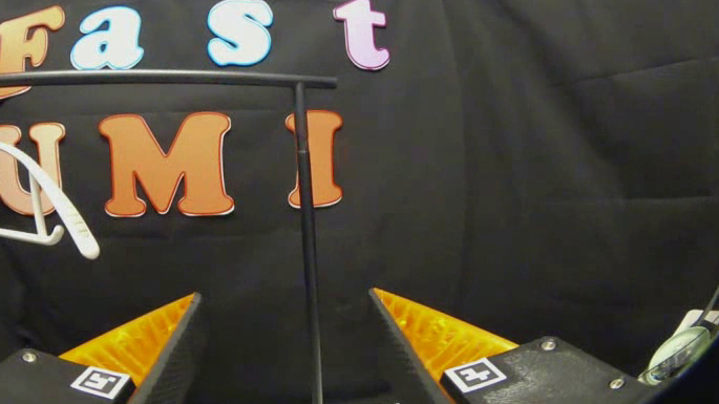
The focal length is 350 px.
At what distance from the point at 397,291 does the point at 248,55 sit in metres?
1.03

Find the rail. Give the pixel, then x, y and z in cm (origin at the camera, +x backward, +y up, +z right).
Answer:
(78, 78), at (-23.2, 13.7, -28.8)

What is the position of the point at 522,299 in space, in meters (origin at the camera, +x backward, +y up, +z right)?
(-1.038, -0.404, 0.585)

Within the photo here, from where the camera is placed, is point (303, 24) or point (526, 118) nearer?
point (303, 24)

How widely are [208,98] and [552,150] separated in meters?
1.06

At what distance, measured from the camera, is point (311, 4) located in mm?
895

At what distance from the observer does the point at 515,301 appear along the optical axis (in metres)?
1.06

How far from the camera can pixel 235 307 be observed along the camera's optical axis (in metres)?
0.95

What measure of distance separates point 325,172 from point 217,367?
85.2 cm

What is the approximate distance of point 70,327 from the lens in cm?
76.3

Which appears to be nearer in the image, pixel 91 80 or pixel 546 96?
pixel 91 80

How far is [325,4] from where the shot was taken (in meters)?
0.91

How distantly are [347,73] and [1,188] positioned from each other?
1236mm

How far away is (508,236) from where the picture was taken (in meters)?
1.10

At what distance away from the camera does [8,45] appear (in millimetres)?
488

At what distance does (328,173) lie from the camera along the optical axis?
3.297ft

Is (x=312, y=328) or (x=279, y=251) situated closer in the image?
(x=312, y=328)

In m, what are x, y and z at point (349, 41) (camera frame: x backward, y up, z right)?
(-0.965, 0.579, -0.012)
